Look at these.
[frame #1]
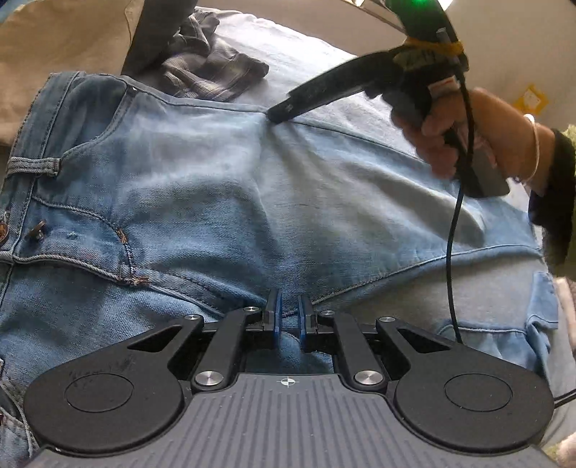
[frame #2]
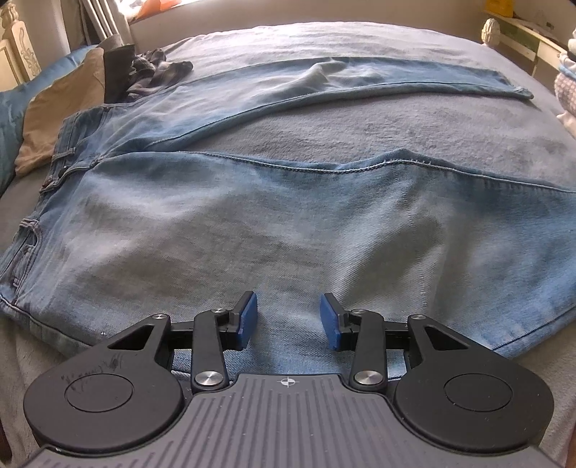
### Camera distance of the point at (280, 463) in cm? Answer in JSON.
{"estimate_cm": 3.8}

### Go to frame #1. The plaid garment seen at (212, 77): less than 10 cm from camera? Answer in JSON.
{"estimate": false}

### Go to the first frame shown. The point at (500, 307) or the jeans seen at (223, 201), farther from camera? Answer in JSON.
{"estimate": "point at (500, 307)"}

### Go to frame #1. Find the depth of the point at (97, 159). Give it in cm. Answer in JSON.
{"estimate_cm": 14.9}

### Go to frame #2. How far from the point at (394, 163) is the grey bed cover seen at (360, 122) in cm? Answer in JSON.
{"estimate_cm": 10.2}

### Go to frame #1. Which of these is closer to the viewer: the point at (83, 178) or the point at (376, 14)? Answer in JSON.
{"estimate": "point at (83, 178)"}

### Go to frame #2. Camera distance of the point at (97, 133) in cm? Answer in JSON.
{"estimate_cm": 31.0}

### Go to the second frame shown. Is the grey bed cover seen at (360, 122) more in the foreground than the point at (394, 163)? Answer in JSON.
{"estimate": false}

